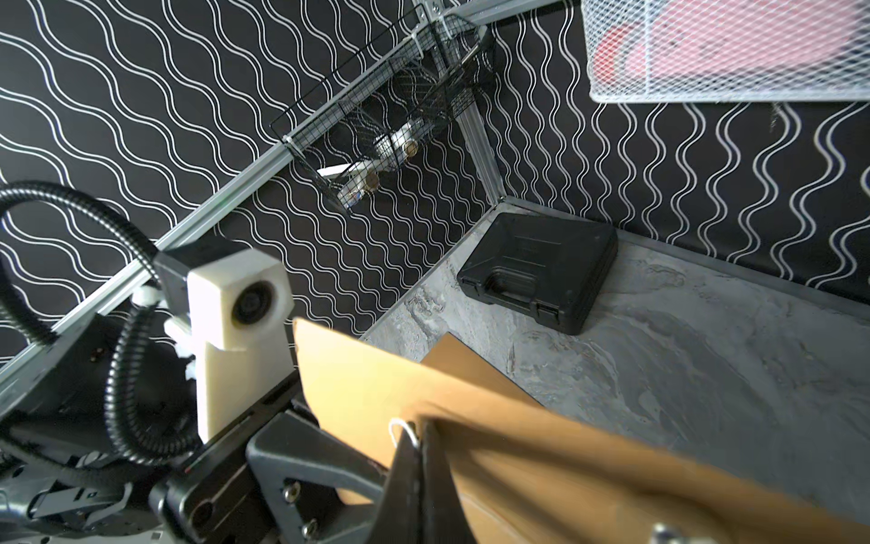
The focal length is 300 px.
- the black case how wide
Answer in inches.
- 9.2 inches.
